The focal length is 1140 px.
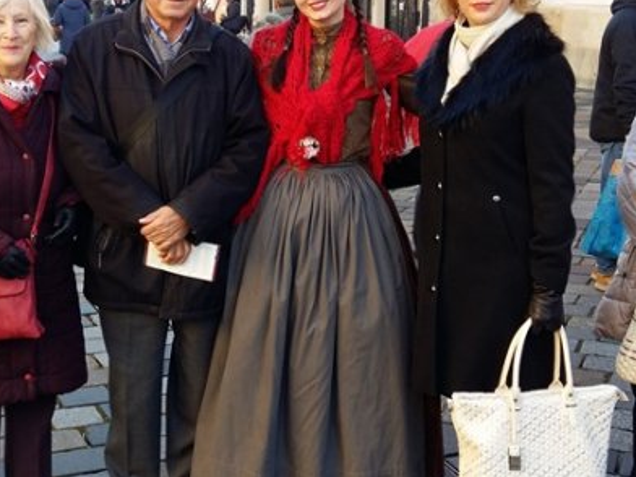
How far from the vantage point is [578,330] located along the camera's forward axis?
19.5ft

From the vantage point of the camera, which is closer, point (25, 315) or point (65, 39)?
point (25, 315)

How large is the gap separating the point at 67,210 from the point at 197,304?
0.49 metres

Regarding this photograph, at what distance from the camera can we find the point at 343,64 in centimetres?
345

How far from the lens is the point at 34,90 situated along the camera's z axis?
3378 mm

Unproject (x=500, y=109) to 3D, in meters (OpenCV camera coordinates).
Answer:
(0.50, -0.35, 3.14)

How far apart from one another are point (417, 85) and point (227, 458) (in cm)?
129

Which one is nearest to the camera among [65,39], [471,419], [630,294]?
[471,419]

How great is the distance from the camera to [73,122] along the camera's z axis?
3342 millimetres

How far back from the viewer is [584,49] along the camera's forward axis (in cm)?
1843

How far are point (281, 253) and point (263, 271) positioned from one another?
0.08m

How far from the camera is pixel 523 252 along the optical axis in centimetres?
323

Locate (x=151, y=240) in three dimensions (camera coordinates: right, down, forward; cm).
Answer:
(-49, 1, 334)

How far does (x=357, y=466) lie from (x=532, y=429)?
61cm

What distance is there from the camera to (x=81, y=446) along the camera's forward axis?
4403 millimetres

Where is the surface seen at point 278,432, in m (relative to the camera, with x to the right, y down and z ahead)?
(-0.12, 0.60, 3.50)

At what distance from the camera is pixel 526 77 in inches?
123

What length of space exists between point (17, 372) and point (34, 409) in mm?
209

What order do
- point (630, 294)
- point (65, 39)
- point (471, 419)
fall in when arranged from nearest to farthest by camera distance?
1. point (471, 419)
2. point (630, 294)
3. point (65, 39)

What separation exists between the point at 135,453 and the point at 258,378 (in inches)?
21.8

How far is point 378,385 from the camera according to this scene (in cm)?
347

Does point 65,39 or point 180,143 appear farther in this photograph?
point 65,39
